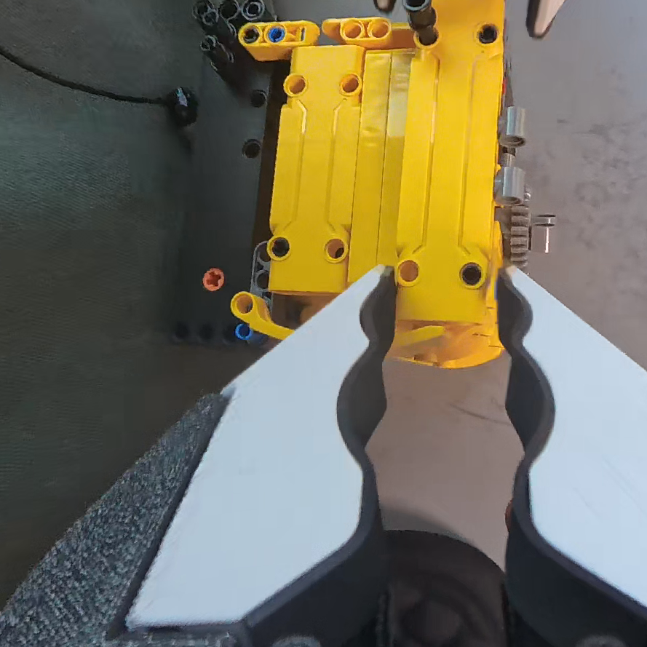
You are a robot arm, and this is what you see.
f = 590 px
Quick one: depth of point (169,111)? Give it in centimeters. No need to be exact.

20 cm

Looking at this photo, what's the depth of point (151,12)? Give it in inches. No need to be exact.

8 in

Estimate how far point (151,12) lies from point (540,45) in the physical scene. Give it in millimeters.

146 mm

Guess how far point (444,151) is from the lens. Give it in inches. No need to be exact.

6 in

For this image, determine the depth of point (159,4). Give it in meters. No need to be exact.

0.20 m

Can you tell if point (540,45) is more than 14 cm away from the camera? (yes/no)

Yes

